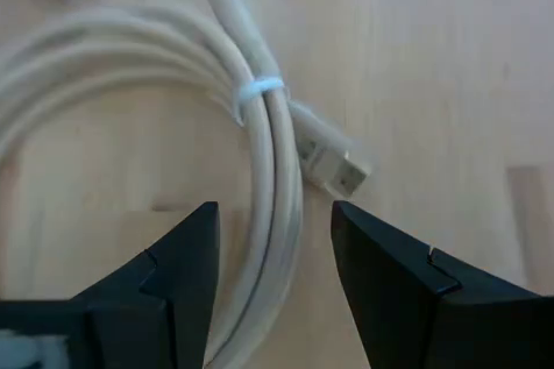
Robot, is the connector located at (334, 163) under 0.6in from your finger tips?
no
